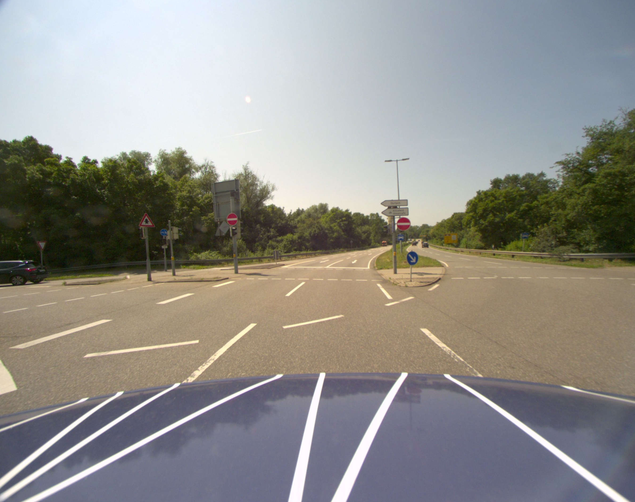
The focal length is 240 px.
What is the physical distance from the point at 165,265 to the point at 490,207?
39.7 m

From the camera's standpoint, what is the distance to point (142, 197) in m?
28.9

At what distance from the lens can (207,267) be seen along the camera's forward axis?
2361 centimetres

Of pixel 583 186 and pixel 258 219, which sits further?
pixel 258 219

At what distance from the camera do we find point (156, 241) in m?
27.6

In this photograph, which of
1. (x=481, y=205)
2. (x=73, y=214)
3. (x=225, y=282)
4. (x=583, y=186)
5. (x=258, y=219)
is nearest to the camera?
(x=225, y=282)

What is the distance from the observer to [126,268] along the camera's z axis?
79.5 ft

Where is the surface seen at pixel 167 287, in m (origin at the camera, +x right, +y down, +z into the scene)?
(-6.94, 1.68, 11.43)

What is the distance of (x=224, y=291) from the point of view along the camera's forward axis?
31.8 ft

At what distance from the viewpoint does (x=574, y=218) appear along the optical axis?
19.0m

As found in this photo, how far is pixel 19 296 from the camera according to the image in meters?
10.8

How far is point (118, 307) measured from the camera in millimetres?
7317

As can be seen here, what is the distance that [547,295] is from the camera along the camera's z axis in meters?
7.38

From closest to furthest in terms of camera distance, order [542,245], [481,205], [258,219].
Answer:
[542,245]
[481,205]
[258,219]

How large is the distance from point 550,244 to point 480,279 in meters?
15.6

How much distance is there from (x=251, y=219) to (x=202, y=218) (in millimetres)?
17332

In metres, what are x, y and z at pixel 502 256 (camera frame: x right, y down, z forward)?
(20.50, 0.67, 26.24)

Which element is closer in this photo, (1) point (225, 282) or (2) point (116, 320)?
(2) point (116, 320)

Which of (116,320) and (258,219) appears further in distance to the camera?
(258,219)

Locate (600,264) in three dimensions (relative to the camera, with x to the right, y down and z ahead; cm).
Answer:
(1908, 90, 1588)

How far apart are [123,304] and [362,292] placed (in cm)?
798

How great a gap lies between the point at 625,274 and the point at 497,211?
72.9ft

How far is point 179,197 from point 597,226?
39607 millimetres
